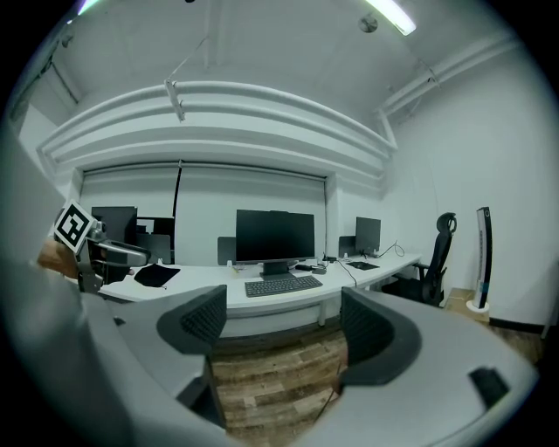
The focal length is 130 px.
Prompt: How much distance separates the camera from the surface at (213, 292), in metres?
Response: 0.073 m

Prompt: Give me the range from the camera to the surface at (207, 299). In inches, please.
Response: 2.5 in

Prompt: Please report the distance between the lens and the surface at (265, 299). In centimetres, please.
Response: 55.4 cm

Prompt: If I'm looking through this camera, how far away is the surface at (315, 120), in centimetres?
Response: 139.7 cm

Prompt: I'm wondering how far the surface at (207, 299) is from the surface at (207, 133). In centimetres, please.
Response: 156.4 cm

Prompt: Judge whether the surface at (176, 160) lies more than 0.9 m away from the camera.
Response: Yes

